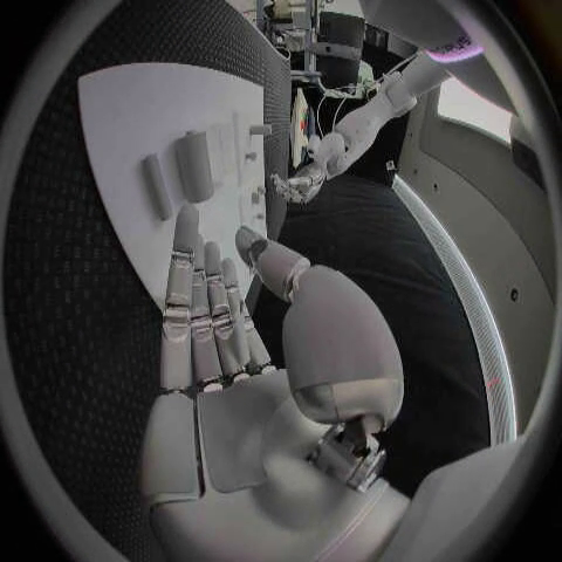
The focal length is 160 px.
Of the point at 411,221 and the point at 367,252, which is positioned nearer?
the point at 367,252

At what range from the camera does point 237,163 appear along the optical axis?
9.79 inches

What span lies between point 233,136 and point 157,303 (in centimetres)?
23.2

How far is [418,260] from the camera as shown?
1.119 meters

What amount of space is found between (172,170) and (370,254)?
137.4 centimetres

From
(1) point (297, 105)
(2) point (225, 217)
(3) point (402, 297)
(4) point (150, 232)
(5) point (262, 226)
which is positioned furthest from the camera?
(1) point (297, 105)

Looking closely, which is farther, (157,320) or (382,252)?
(382,252)

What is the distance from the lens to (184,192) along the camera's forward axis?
0.490 feet

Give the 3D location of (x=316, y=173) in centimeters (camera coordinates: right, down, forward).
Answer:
(11.5, -25.0, 41.1)

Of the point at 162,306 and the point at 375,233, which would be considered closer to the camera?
the point at 162,306

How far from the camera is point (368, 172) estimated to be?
2.324m

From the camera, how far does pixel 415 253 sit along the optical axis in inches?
46.61

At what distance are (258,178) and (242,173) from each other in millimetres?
93

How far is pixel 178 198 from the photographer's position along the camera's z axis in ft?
0.468

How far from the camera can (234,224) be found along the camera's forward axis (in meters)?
0.294

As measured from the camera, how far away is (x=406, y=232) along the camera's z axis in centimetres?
141.0

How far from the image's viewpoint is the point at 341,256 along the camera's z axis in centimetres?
115.6

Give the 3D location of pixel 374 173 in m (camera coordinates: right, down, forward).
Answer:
(1.776, -1.572, 2.315)

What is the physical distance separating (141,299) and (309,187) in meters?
0.429

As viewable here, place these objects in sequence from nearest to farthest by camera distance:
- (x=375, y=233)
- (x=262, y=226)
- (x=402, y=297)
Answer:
(x=262, y=226) → (x=402, y=297) → (x=375, y=233)

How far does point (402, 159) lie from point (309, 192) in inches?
123.89

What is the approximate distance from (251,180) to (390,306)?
3.300 feet

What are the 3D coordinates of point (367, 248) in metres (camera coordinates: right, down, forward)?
(0.777, -0.221, 1.222)
